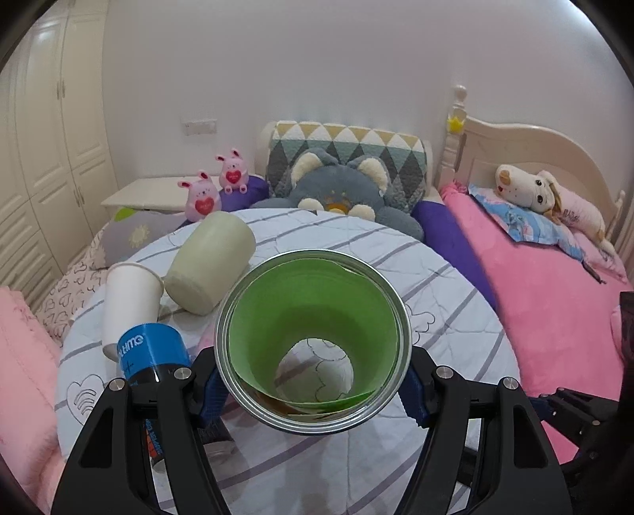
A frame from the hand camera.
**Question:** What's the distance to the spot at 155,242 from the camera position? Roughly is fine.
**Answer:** Around 346 mm.

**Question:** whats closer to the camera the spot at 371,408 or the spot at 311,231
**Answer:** The closer one is the spot at 371,408.

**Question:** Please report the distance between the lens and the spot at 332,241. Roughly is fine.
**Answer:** The depth is 358 mm.

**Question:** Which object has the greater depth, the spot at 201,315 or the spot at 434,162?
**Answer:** The spot at 434,162, it's more distant.

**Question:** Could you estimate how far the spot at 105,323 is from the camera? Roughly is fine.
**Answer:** Roughly 157 mm.

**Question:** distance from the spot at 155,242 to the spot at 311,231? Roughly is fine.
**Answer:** Around 261 mm.

